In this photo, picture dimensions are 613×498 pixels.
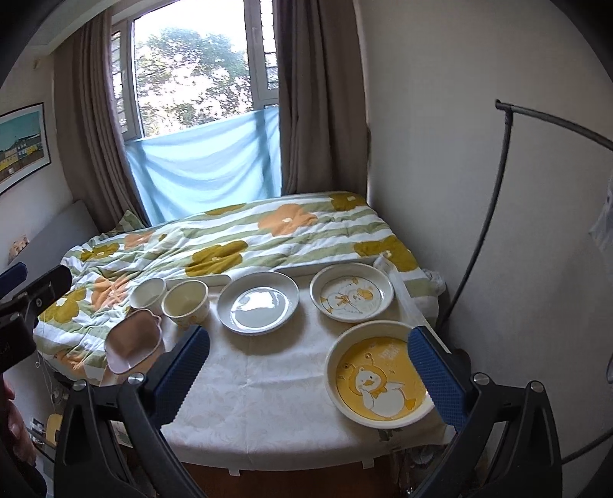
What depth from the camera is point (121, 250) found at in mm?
1076

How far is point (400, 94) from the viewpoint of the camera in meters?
0.839

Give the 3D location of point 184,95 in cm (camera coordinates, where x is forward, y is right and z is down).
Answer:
(115.9, -84.7, -114.8)

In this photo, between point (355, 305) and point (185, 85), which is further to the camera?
point (185, 85)

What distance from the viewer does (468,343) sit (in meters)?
0.720

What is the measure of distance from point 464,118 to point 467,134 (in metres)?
0.060

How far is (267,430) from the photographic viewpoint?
0.923 feet

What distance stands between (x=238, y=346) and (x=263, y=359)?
5.9cm

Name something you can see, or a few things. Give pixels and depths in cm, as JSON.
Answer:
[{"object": "white-clothed table", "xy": [268, 391], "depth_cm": 33.8}]

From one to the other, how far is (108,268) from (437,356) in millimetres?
1373

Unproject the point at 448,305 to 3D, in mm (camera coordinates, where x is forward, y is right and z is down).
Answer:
(852, 593, 181)

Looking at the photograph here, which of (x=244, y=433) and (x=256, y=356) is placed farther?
(x=256, y=356)

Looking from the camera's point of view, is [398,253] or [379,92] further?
[379,92]

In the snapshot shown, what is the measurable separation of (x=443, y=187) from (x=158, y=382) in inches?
38.11

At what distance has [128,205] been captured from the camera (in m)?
1.360

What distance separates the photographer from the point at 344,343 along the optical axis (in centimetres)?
38.1

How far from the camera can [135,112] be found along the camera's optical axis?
1.078 m

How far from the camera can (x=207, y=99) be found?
4.005 feet
